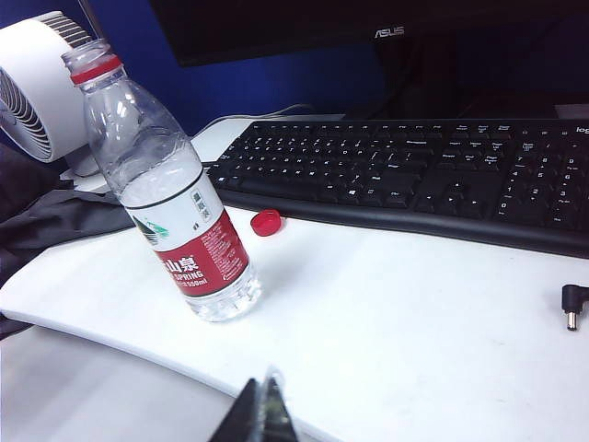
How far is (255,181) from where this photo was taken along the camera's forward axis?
1.618 feet

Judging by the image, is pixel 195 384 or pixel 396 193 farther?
pixel 396 193

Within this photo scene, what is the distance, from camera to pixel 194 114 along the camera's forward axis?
864 millimetres

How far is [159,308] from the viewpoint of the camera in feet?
1.294

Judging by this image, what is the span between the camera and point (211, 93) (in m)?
0.796

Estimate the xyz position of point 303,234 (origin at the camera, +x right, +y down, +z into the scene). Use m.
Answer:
(0.004, 0.015, 0.426)

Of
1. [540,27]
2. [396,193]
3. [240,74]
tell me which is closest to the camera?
[396,193]

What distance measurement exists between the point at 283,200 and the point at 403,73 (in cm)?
19.0

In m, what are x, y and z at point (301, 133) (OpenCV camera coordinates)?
(0.002, -0.110, 0.536)

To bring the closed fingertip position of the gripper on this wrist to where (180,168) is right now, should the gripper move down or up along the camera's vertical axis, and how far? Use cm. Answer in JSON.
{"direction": "up", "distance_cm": 7.2}

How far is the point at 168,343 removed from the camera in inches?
14.05

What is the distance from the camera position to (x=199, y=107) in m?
0.842

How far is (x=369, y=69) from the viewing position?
0.587m

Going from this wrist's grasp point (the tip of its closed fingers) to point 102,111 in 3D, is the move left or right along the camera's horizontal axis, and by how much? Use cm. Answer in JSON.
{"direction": "left", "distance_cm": 11.3}

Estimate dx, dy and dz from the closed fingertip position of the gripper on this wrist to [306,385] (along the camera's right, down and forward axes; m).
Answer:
(0.013, 0.077, 0.195)

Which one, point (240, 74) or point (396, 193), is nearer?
point (396, 193)

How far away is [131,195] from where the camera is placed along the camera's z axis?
0.918 feet

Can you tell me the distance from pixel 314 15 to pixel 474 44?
20.4cm

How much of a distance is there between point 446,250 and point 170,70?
67.6cm

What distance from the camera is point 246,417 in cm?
8.2

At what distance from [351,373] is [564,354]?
0.436 ft

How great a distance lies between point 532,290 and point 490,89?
0.308m

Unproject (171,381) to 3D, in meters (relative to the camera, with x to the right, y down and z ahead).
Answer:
(-0.108, 0.136, 0.354)

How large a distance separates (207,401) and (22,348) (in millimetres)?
249

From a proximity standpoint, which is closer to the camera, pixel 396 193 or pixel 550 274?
pixel 550 274

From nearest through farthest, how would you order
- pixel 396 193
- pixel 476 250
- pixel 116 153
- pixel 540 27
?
1. pixel 116 153
2. pixel 476 250
3. pixel 396 193
4. pixel 540 27

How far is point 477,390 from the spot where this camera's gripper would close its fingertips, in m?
0.209
